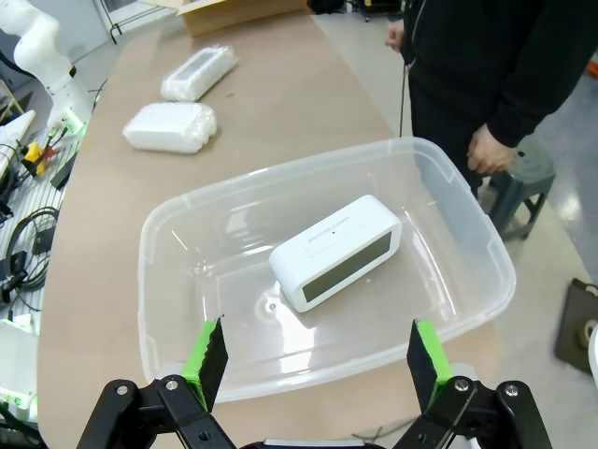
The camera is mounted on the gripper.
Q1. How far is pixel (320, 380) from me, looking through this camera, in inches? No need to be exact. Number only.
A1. 9

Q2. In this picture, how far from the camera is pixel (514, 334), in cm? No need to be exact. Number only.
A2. 110

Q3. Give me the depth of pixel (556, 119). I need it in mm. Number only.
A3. 1737

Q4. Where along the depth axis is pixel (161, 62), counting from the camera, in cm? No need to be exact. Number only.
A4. 77

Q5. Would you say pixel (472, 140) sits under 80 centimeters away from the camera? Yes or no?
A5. yes

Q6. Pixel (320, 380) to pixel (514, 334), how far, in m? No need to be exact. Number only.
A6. 1.22

